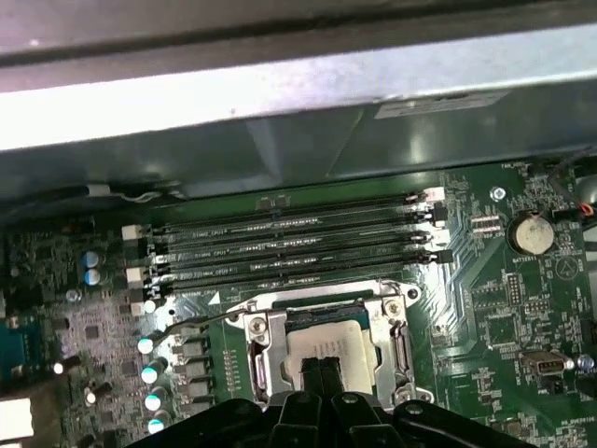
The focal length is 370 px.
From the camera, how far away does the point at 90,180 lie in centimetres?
14.0

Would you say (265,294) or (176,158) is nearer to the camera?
(176,158)

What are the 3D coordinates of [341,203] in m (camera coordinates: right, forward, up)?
(0.023, 0.193, 0.014)

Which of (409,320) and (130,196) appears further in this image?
(409,320)

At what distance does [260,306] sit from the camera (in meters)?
0.193

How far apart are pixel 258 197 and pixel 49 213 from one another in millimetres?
102

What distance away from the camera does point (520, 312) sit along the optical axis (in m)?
0.197

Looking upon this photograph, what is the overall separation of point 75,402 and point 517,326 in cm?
23.9

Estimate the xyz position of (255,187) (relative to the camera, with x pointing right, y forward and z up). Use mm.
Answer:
(-21, 189, 21)

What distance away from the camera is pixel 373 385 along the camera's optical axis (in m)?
0.189

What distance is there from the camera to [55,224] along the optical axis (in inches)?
7.66

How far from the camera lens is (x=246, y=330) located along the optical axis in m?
0.191

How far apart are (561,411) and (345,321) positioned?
0.128 metres

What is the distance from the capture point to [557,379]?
189 millimetres

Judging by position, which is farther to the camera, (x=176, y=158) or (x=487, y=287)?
(x=487, y=287)

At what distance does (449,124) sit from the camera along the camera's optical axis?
0.108 meters

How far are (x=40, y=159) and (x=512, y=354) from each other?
228 mm

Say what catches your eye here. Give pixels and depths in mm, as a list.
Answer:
- coin battery (530, 232): 191 mm
- cpu (322, 343): 187 mm
